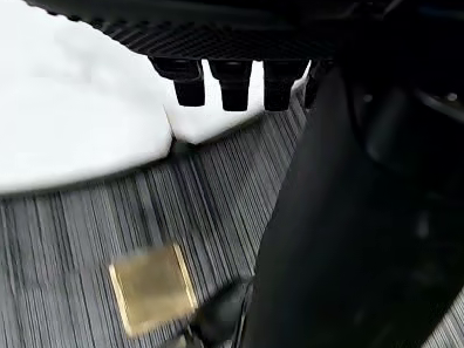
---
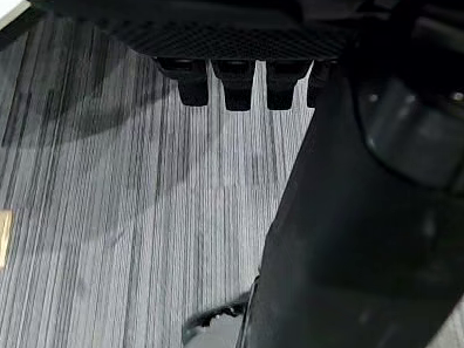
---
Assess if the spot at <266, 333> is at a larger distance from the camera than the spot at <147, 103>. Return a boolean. false
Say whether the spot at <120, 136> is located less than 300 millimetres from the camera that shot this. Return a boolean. false
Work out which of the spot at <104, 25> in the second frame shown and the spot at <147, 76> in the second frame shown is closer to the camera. the spot at <104, 25> in the second frame shown
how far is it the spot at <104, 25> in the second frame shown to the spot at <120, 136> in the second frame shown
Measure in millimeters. 749 millimetres
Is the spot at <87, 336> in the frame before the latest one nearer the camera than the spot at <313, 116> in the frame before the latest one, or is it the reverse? the spot at <313, 116> in the frame before the latest one
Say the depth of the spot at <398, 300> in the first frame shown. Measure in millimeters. 50 millimetres
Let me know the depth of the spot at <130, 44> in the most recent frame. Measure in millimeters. 75 millimetres
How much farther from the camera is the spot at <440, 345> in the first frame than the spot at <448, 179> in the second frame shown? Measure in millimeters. 546 millimetres
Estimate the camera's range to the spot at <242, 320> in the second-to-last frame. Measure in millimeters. 81 millimetres
